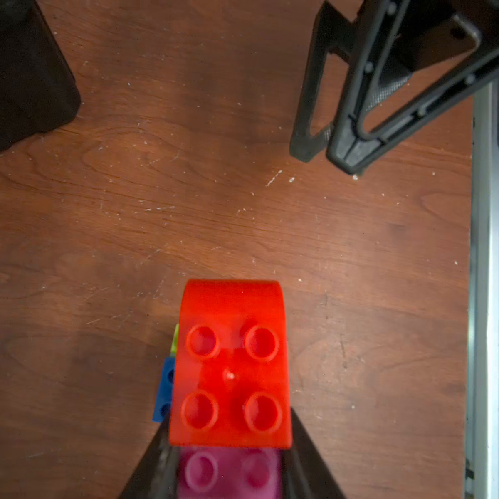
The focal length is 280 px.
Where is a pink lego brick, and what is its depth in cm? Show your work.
Pixel: (218, 472)
Endpoints: (178, 472), (280, 472)
Apparent span = 280 - 178 = 102 px
Physical span ≈ 2.6 cm
Depth = focal length * physical span / apparent span = 280 * 2.6 / 102 = 7.1 cm
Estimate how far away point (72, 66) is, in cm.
24.8
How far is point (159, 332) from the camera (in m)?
0.211
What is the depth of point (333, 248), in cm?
23.0
